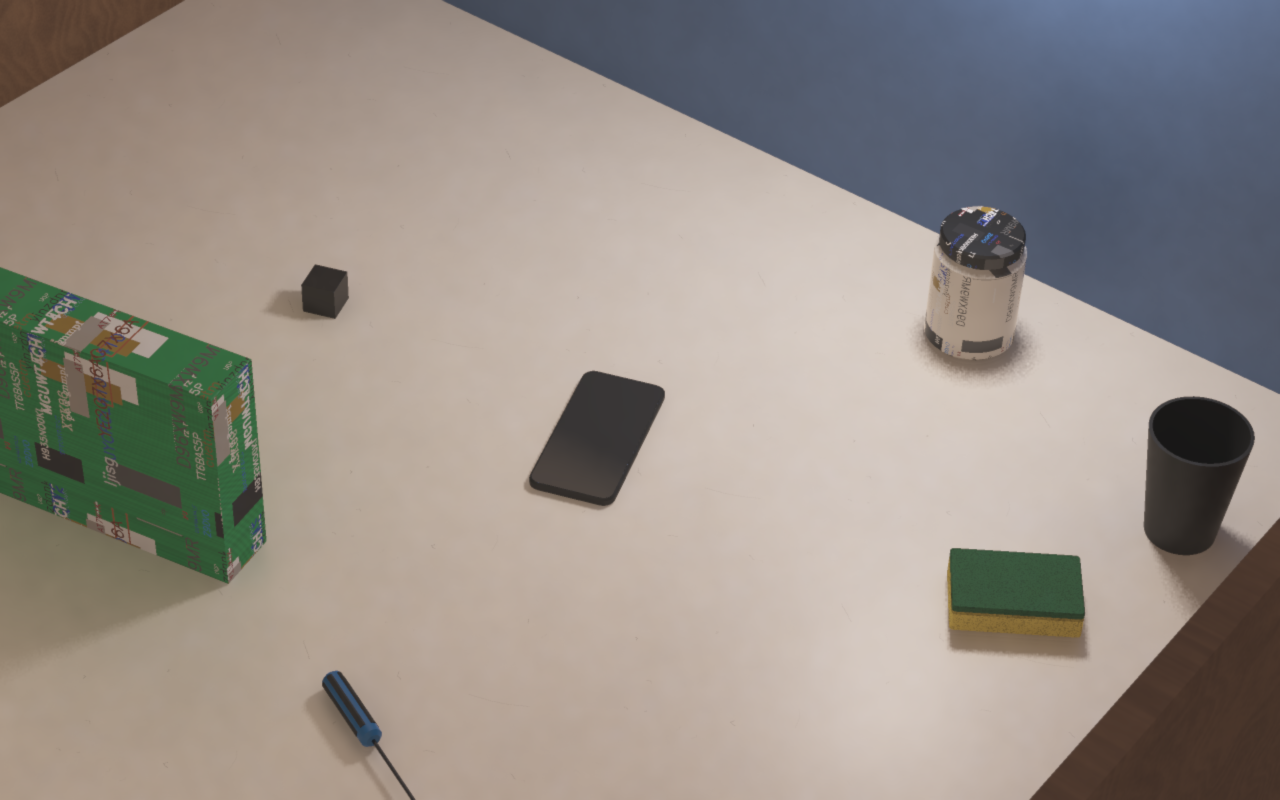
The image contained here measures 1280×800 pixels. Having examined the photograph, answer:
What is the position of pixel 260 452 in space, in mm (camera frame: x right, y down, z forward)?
(-306, 42, 2199)

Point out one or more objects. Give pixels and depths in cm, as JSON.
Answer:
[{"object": "jar", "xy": [976, 283], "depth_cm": 225.2}, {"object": "phone", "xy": [597, 438], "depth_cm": 221.2}]

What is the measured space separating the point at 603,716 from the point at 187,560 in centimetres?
35.1

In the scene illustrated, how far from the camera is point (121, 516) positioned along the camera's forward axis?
209.6 centimetres

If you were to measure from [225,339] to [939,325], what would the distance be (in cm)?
60.3

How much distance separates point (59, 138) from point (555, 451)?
24.81 inches

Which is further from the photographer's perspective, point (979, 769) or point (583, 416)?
point (583, 416)

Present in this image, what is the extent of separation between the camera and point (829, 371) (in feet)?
7.53

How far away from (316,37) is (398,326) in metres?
0.45

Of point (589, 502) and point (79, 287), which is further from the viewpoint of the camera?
point (79, 287)

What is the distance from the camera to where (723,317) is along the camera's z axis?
2346 millimetres

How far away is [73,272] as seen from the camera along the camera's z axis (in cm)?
236.6

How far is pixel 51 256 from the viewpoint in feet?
7.81

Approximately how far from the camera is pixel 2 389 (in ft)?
6.79

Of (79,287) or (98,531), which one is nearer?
(98,531)

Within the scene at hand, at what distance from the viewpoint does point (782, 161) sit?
2521 mm

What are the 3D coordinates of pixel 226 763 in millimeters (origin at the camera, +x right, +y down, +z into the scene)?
(-296, 260, 1950)

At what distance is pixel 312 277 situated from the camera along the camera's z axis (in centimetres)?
232.3
